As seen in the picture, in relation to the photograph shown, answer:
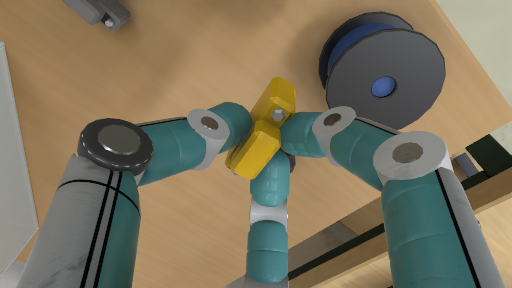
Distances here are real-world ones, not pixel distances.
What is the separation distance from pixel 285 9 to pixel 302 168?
159 millimetres

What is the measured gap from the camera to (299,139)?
11.6 cm

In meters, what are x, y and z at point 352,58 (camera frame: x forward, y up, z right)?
(0.199, 0.056, 0.063)

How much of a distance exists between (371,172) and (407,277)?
0.03 metres

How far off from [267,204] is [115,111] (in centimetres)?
21.8

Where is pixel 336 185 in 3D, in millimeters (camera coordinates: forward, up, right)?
(331, -45, 88)

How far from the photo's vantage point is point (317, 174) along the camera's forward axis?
1.060 ft

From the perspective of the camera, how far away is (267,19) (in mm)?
233

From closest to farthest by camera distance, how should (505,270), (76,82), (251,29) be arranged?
(251,29) → (76,82) → (505,270)

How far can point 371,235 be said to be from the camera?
0.54 metres

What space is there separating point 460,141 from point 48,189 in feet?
1.48

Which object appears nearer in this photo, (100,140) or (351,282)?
(100,140)

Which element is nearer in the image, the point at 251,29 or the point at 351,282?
the point at 251,29

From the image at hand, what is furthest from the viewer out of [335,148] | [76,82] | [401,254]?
[76,82]

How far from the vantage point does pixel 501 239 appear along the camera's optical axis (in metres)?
0.43

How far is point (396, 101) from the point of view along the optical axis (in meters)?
0.22

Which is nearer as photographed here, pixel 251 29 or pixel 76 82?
pixel 251 29

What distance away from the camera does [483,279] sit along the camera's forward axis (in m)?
0.05

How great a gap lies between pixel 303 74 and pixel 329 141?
165 mm

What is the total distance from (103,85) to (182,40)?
8.9cm

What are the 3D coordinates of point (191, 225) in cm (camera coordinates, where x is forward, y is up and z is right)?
(38.4, -10.3, -8.2)

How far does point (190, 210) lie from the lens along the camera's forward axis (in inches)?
14.45

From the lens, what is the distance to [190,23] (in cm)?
23.8
